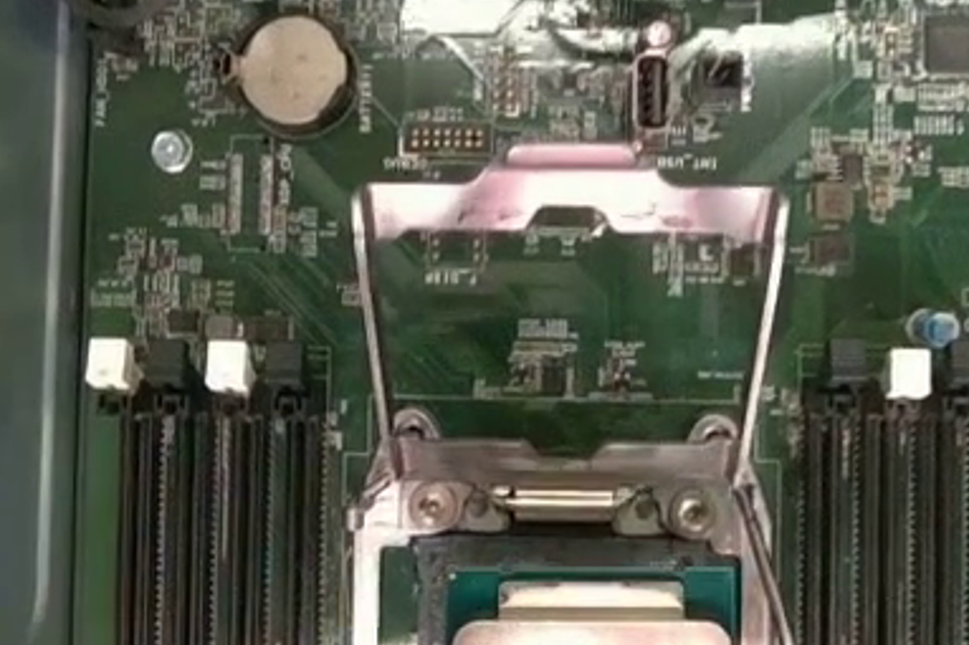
Input: With image rows numbered from the top starting at zero, is the row number of the socket larger than that of the coin battery near column 292, row 74?
Output: yes
Input: If y increases upward from the bottom of the image, is the y of the coin battery near column 292, row 74 minus the y of the socket negative or positive?
Output: positive
